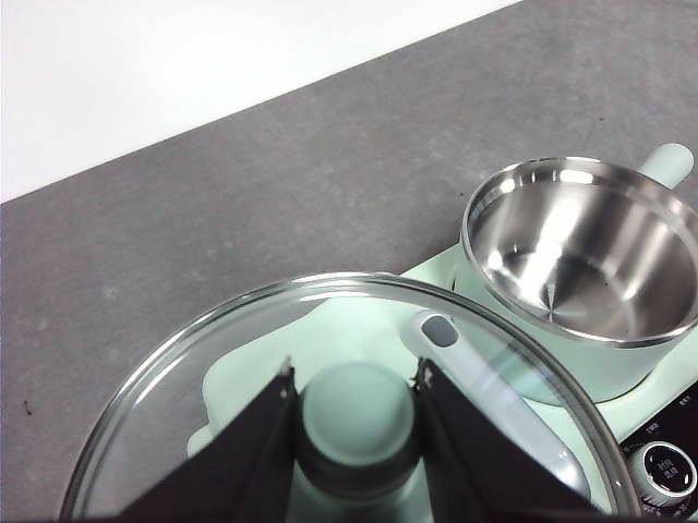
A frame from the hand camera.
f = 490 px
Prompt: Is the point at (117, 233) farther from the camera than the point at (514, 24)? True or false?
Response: false

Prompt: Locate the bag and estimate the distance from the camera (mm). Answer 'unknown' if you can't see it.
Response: unknown

